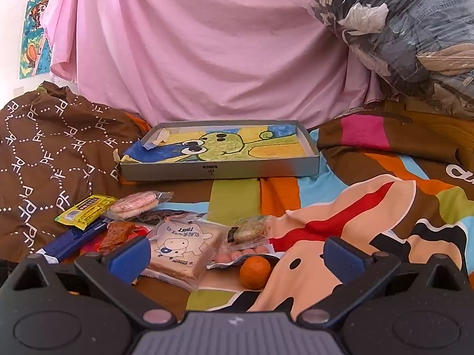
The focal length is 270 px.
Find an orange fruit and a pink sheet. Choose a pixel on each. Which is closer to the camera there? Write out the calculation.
Orange fruit: at (255, 269), depth ≈ 26.4 cm
Pink sheet: at (162, 24), depth ≈ 63.7 cm
Comparison: 26.4 < 63.7
Closer: orange fruit
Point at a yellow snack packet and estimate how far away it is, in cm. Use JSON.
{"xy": [85, 212], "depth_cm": 35.8}
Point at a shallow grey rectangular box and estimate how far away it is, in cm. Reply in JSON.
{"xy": [306, 165], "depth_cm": 43.3}
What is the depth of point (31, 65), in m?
0.714
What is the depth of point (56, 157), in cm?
43.8
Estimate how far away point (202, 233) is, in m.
0.335
